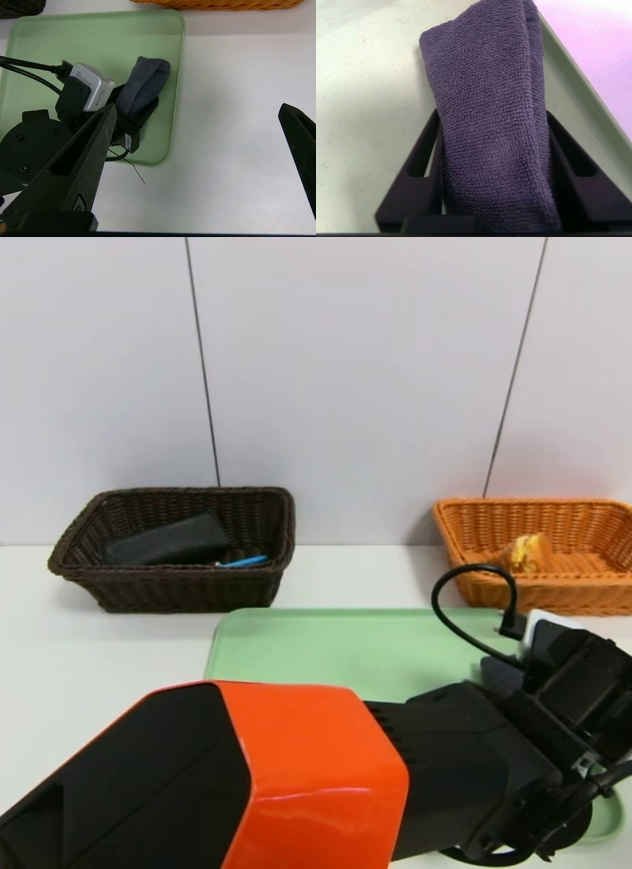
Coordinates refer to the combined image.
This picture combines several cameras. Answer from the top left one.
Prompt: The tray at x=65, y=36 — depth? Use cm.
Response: 44.8 cm

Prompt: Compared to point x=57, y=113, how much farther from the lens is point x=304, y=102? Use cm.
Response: 4.0 cm

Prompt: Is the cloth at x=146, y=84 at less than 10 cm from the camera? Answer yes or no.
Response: no

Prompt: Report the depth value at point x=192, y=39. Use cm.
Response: 36.0 cm

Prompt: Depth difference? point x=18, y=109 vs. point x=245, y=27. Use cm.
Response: 13.0 cm

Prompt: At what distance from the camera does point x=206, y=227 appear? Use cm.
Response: 31.1 cm

